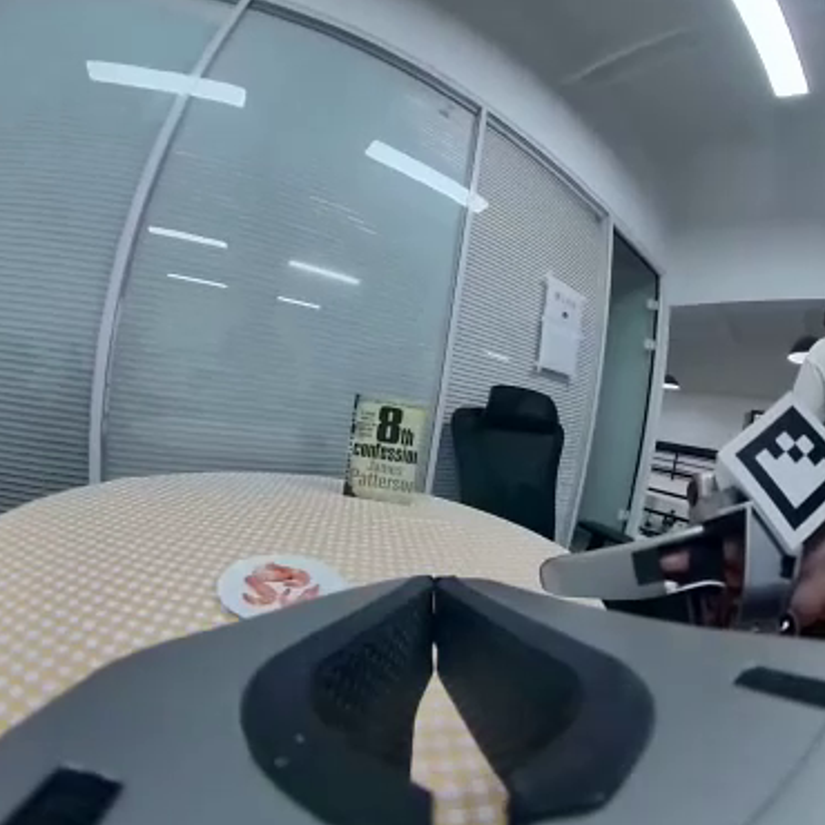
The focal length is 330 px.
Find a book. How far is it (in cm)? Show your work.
Position in the image: (384, 449)
Opposite edges: (350, 444), (427, 456)
Size in the image = √((427 - 350)² + (456 - 444)²) = 78 px
Physical size ≈ 18.9 cm
Distance from the camera = focal length · physical size / size in the image = 330 · 18.9 / 78 = 80.0 cm
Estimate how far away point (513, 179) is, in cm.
137.7
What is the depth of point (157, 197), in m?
0.700
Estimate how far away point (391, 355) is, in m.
1.155
